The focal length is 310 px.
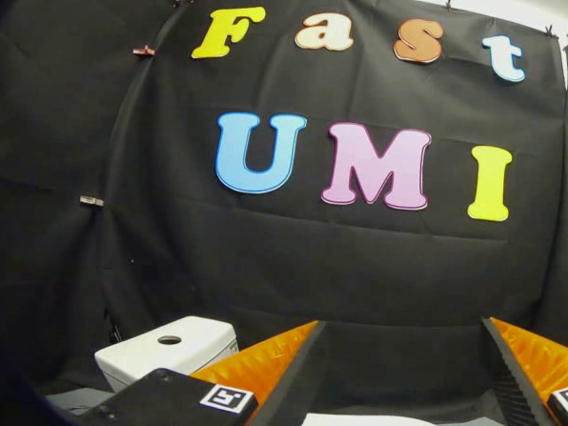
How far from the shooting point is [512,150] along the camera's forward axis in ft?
2.961

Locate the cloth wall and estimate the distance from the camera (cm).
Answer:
(382, 276), 96.2 cm

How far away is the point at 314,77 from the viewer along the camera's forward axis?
1.070 meters

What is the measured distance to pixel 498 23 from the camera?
925 millimetres

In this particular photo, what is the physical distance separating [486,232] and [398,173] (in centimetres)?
39.3

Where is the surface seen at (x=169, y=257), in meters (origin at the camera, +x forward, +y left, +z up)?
(1.126, 0.453, -0.190)

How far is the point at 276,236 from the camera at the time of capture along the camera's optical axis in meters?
1.034

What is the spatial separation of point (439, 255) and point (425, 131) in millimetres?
505

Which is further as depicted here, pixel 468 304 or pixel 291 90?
pixel 291 90

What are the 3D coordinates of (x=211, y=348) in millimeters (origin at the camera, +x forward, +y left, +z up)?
(566, 173, -300)

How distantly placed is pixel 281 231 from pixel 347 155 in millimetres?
360

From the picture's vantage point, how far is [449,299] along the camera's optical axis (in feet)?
3.007

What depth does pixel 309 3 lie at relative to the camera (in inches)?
44.09

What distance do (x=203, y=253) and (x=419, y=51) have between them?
1196 millimetres

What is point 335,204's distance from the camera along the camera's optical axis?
1.007 meters

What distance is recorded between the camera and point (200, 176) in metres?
1.107

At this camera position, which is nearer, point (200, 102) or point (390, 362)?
point (390, 362)
